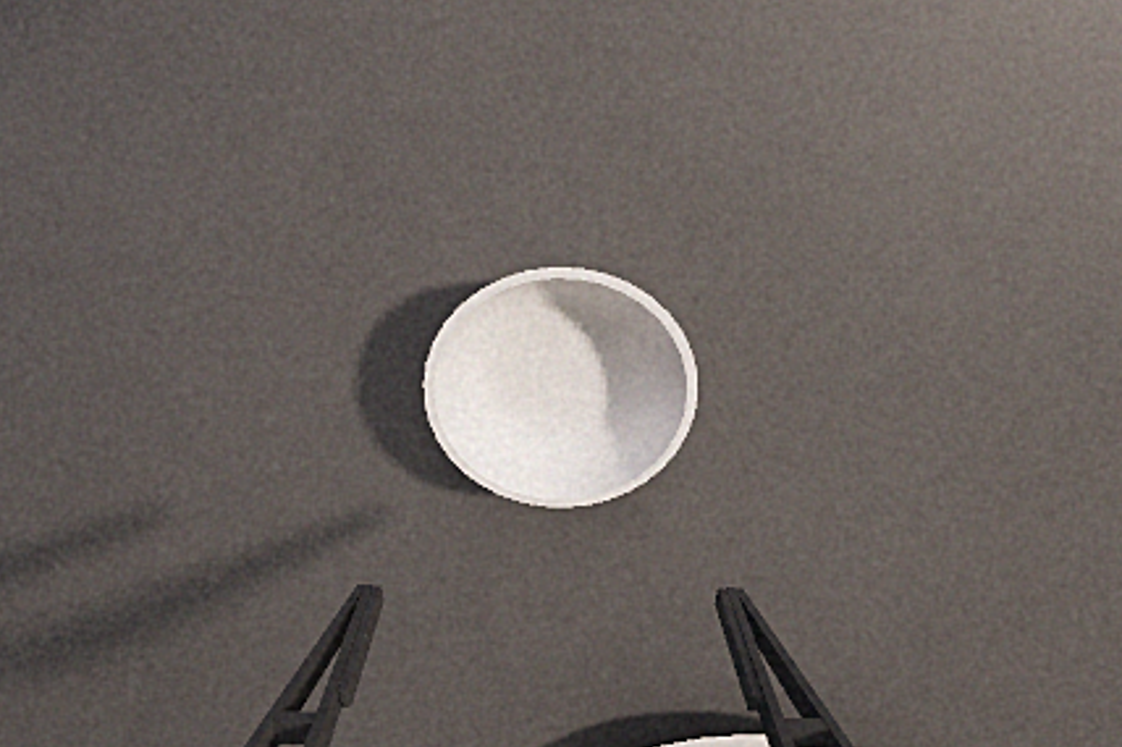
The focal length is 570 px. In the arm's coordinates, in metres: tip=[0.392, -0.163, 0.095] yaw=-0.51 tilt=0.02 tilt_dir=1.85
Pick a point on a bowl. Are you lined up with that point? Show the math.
Bowl: pixel (559, 386)
Going straight down, the gripper lands at: (551, 412)
Offset right in the image ≈ 0.003 m
Offset up in the image ≈ 0.010 m
Image right, in the arm's axes = (cos(yaw), sin(yaw)) = (cos(-0.51), sin(-0.51)) = (0.873, -0.488)
Image up, in the arm's axes = (-sin(yaw), cos(yaw)) = (0.488, 0.873)
Move = offset right × image right + offset up × image up = 0.003 × (0.873, -0.488) + 0.010 × (0.488, 0.873) = (0.007, 0.007) m
Goal = tip + move = (0.392, -0.163) + (0.007, 0.007) = (0.399, -0.156) m
Distance to move = √(0.007² + 0.007²) = 0.010 m
Lined up (within 0.02 m)? 0.010 < 0.02, so yes
